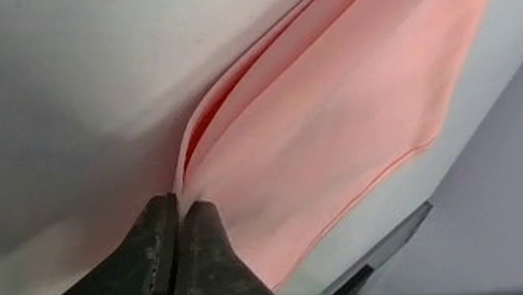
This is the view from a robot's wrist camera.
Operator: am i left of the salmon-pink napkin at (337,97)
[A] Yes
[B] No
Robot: [A] Yes
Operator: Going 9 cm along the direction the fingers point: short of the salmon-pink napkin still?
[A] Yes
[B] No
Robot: [B] No
